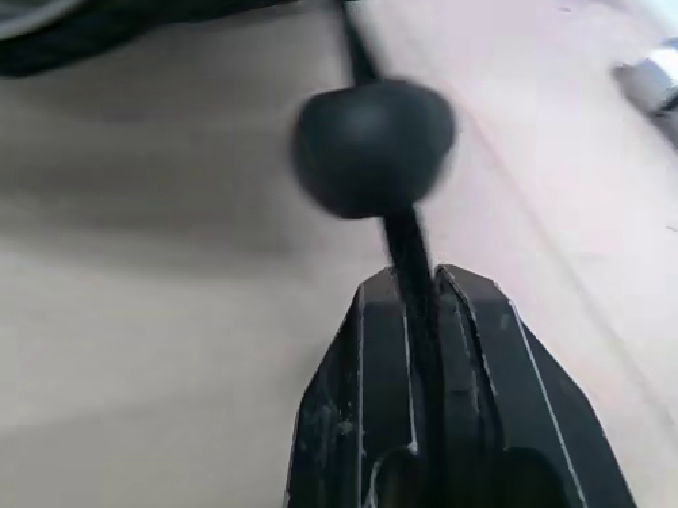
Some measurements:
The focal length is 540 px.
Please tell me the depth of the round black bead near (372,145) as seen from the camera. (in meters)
Approx. 0.075 m.
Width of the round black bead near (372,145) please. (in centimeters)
Approx. 2.5 cm.
